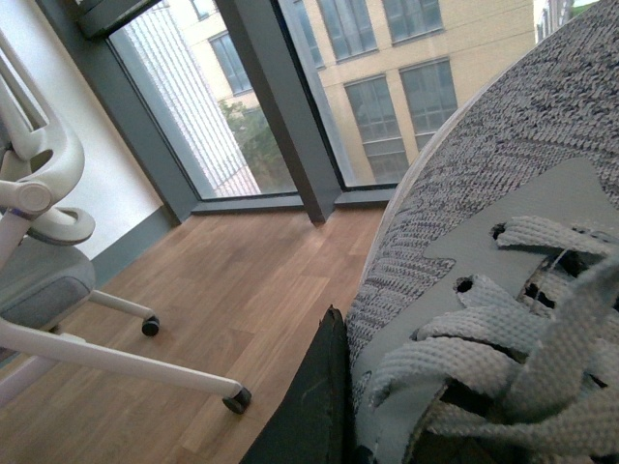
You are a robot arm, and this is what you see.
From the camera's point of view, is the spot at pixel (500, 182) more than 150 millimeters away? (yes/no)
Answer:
No.
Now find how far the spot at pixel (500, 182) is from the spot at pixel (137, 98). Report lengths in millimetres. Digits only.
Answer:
1690
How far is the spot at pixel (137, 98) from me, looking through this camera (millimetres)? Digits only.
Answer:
1515
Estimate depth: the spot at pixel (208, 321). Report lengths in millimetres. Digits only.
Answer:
1146
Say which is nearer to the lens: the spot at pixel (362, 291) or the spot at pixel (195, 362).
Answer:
spot at pixel (362, 291)
